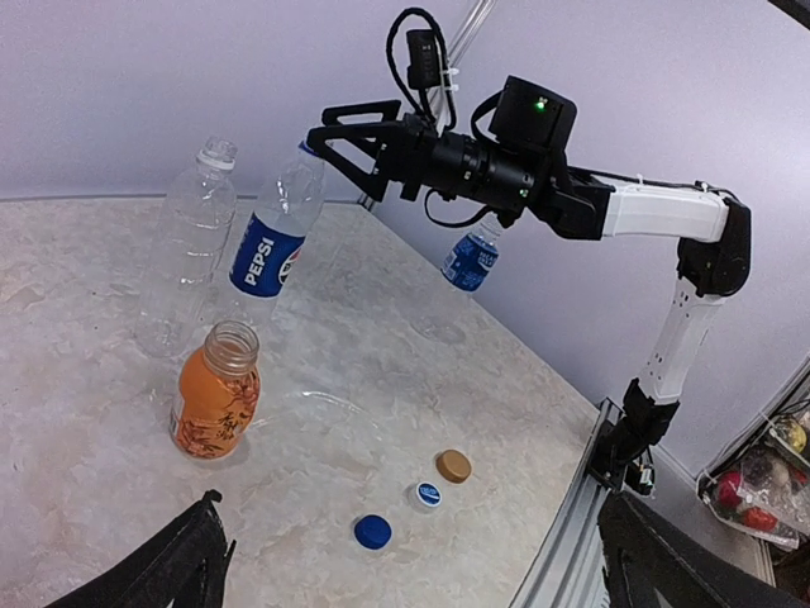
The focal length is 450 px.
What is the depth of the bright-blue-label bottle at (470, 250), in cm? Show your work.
Physical size ≈ 6.1 cm
Edge pixels: (458, 242), (493, 265)
Apparent size = sqrt((493 - 458)^2 + (265 - 242)^2) = 42 px
Depth = focal length * physical size / apparent size = 450 * 6.1 / 42 = 65.4 cm
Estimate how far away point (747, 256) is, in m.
0.441
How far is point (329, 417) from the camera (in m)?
0.449
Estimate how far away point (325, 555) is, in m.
0.316
